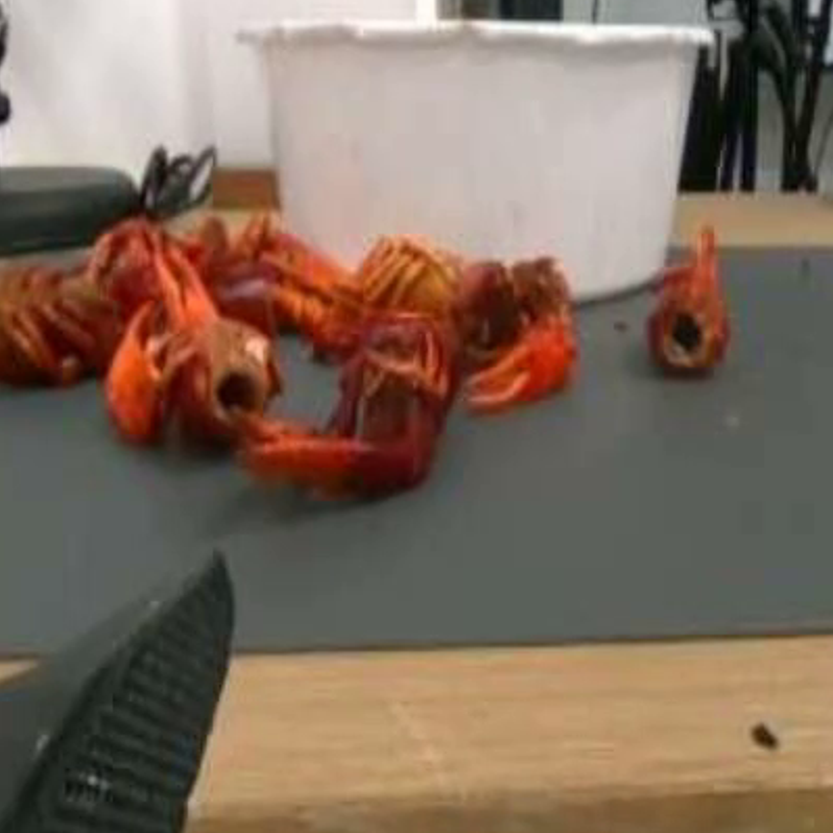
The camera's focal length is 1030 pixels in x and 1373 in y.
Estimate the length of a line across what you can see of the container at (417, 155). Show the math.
Real span ≈ 18.2 cm
Opposite edges: (274, 151), (679, 165)
Apparent span = √((679 - 274)² + (165 - 151)²) = 405 px
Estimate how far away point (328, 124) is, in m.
0.43
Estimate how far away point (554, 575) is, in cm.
23.3
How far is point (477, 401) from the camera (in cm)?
32.4
